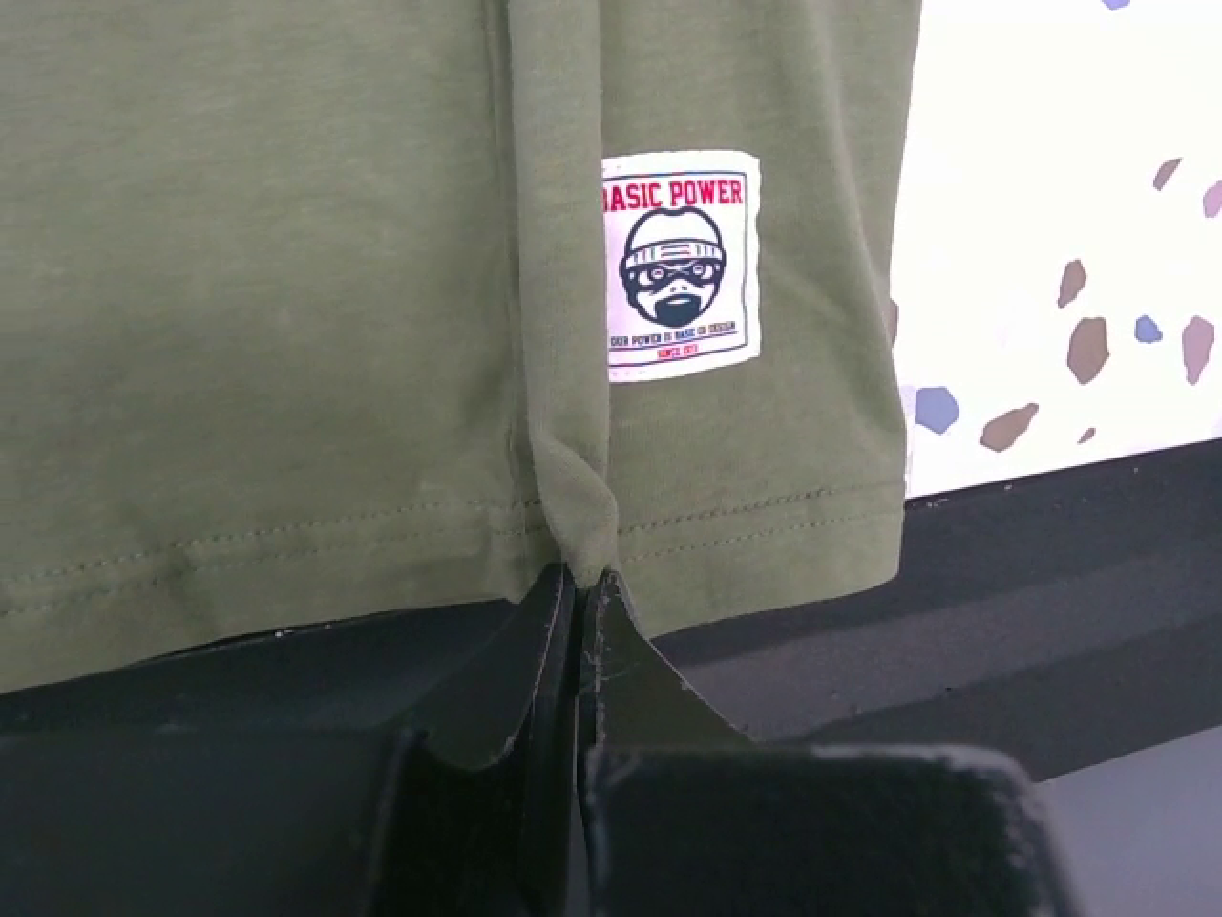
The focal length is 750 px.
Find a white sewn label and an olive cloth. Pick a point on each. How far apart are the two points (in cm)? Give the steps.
White sewn label: at (680, 211), depth: about 15.3 cm
Olive cloth: at (308, 253), depth: about 13.8 cm
Offset in the image plane: about 7.2 cm
Depth offset = 15.3 - 13.8 = 1.5 cm
Distance = sqrt(offset in the image plane^2 + depth offset^2) = sqrt(7.2^2 + 1.5^2) = 7.4 cm
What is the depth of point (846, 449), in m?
0.177
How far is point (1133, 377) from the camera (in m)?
0.212
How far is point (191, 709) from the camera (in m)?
0.161
